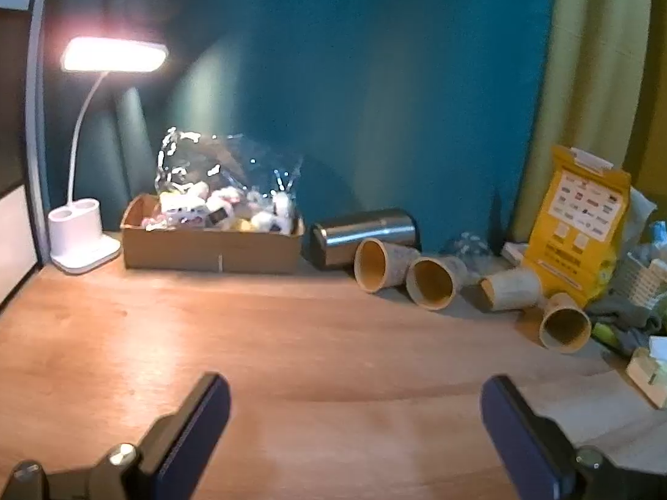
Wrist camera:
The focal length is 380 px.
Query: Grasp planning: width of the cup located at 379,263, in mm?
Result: I'd say 79 millimeters.
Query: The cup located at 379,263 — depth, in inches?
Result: 20.8 inches.
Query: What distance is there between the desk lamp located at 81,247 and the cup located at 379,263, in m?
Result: Best guess: 0.443 meters.
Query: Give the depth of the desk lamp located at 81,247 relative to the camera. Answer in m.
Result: 0.438 meters.
